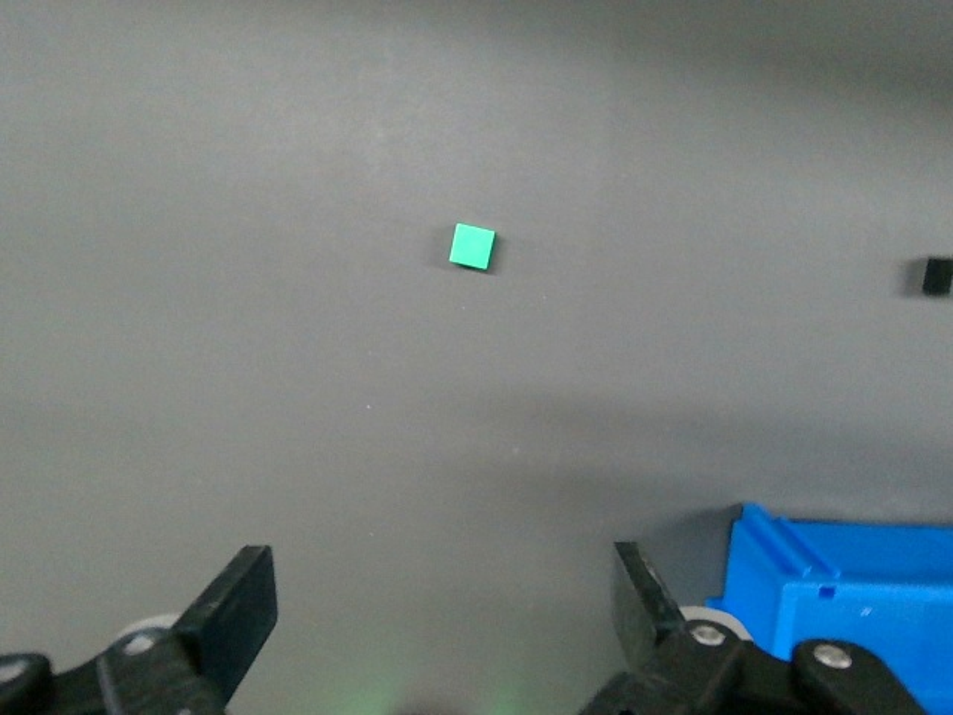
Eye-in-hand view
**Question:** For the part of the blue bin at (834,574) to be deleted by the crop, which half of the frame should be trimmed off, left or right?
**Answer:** right

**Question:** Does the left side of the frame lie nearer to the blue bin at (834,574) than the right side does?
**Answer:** no

